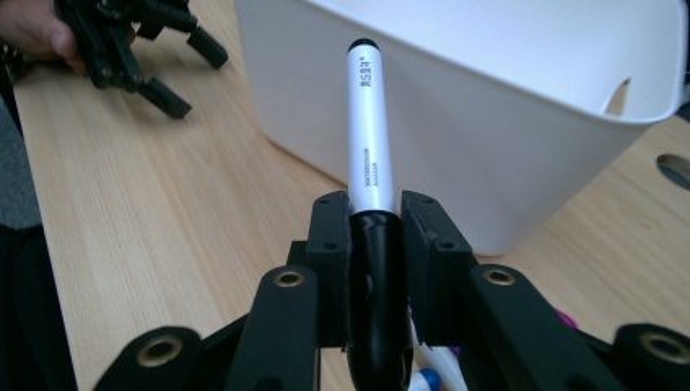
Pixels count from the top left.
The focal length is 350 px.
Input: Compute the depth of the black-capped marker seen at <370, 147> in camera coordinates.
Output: Its depth is about 4.9 inches.
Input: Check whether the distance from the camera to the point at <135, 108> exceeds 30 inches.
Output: No.
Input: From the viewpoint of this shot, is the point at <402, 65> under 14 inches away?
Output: Yes.
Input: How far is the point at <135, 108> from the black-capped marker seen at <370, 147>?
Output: ~11.9 inches
